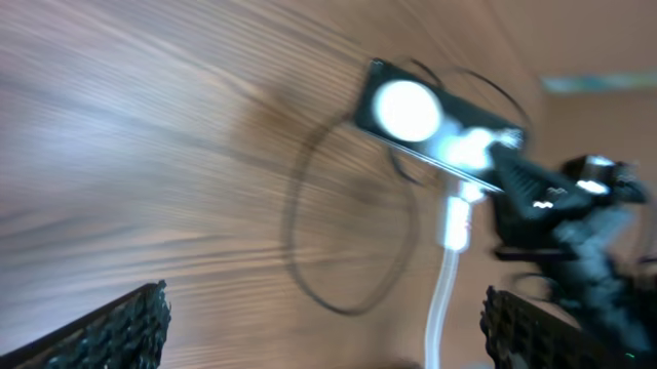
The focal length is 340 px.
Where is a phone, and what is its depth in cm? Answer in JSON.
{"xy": [432, 124], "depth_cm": 29.0}
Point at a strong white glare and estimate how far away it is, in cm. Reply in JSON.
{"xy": [407, 107], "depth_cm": 28.7}
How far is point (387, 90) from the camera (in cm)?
28.5
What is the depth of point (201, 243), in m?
0.340
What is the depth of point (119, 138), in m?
0.282
